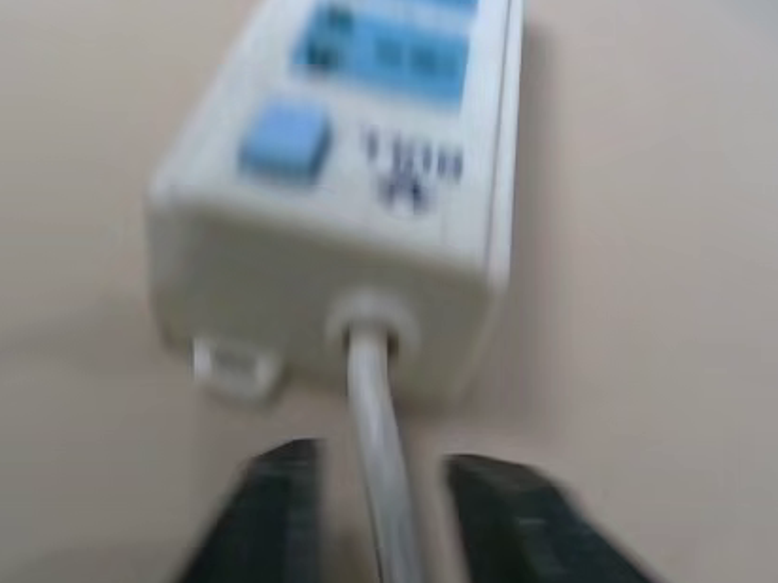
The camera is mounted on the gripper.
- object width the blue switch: 0.013 m
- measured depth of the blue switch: 0.111 m
